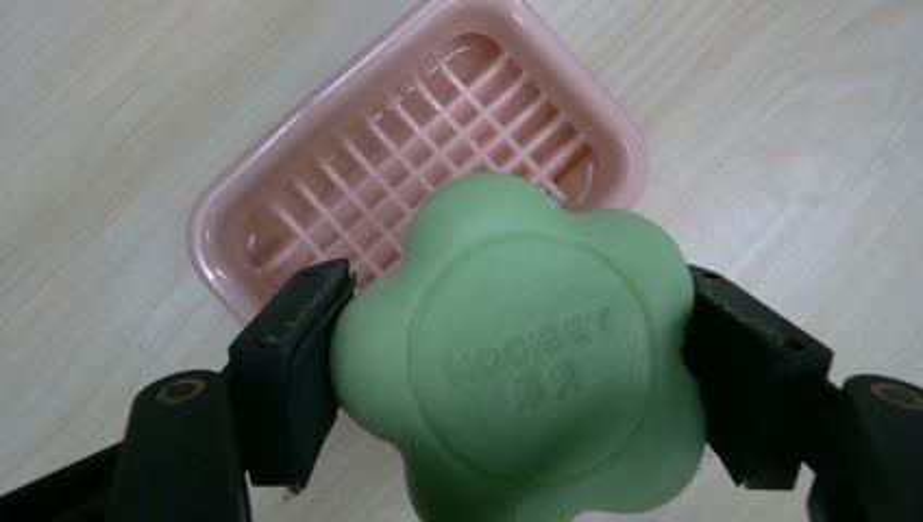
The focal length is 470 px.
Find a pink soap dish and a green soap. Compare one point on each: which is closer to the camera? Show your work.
Pink soap dish: at (466, 96), depth ≈ 16.0 cm
Green soap: at (508, 368), depth ≈ 7.4 cm
Comparison: 7.4 < 16.0
Closer: green soap
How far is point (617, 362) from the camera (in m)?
0.074
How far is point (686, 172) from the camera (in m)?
0.169
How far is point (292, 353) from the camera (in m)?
0.069
